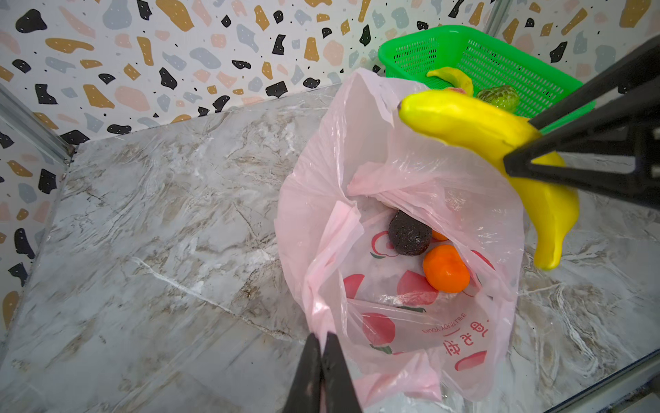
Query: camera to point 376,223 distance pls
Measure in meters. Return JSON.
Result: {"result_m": 0.399}
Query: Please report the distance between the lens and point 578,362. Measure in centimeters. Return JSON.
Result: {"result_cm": 28.6}
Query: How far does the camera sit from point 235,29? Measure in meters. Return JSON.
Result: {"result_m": 0.508}
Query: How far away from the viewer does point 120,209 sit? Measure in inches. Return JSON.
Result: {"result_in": 17.2}
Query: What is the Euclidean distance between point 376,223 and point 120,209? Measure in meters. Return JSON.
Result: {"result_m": 0.477}
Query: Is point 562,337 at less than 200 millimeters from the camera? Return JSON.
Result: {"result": false}
